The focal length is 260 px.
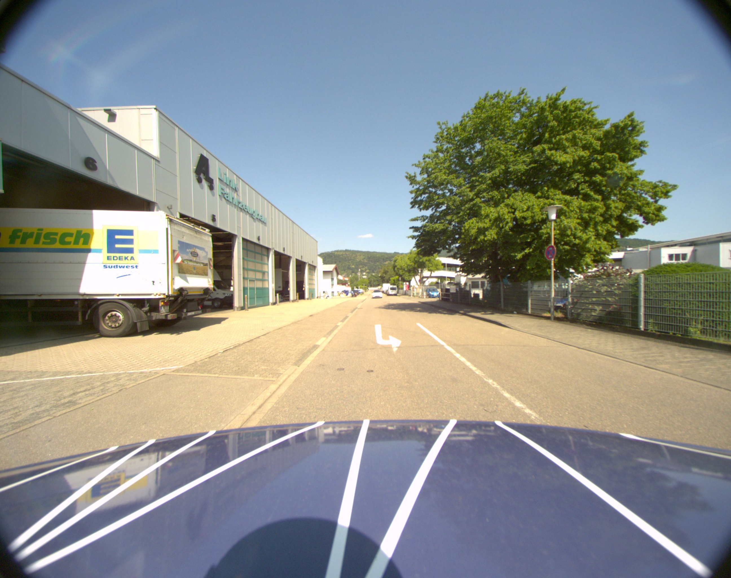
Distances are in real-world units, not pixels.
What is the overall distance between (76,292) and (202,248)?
3.40m

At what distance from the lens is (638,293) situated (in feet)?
23.6

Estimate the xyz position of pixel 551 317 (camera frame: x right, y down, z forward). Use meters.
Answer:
(9.42, 1.28, 13.08)

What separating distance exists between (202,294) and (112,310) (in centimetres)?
238

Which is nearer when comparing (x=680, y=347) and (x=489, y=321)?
(x=680, y=347)

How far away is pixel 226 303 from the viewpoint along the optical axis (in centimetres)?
1839

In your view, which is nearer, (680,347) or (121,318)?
(680,347)

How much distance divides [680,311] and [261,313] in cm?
1698

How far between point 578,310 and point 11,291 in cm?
1747

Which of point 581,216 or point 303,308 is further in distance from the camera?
point 303,308

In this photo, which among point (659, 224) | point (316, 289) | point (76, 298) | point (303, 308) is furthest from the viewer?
point (316, 289)

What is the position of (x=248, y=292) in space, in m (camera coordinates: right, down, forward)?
(-8.16, 0.02, 17.73)

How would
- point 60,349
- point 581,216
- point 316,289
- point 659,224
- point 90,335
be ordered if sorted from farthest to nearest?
point 316,289 > point 659,224 > point 581,216 > point 90,335 > point 60,349

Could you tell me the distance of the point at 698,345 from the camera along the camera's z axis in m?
6.07

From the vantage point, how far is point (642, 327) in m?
6.89

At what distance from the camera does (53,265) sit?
276 inches

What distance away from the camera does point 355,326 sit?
1167cm

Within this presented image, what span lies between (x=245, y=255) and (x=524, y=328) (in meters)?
16.7

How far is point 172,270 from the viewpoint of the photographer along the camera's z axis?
24.8 ft

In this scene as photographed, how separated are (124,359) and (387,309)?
16319 millimetres

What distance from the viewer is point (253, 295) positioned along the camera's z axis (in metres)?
18.4

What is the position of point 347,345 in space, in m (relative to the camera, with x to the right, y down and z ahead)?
(-0.57, 1.59, 7.62)

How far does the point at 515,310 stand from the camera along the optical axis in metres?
15.1
